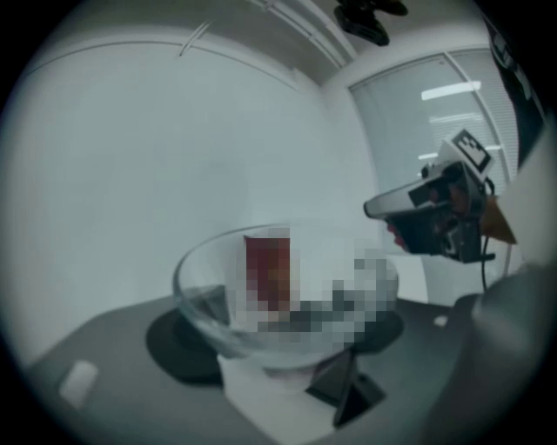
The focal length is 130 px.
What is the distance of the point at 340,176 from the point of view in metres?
1.067

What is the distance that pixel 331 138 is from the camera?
3.375ft

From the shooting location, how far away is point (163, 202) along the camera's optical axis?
1.121 ft

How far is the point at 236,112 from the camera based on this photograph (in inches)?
19.66

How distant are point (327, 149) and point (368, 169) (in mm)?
371

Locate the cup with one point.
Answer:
(204, 291)

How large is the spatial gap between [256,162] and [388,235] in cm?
103.1

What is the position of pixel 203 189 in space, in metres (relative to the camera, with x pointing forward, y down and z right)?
(0.426, -0.117, -0.272)

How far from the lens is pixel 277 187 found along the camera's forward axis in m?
0.632

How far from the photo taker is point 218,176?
461 millimetres

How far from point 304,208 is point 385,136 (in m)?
0.910

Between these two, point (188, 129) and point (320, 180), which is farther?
point (320, 180)

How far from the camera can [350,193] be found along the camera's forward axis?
40.60 inches

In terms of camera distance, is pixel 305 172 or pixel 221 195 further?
pixel 305 172

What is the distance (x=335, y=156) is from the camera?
1.043 m

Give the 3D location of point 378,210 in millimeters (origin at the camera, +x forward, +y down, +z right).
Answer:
(144, -15, 126)

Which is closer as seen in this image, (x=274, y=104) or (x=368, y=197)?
(x=274, y=104)

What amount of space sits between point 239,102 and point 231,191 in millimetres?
478
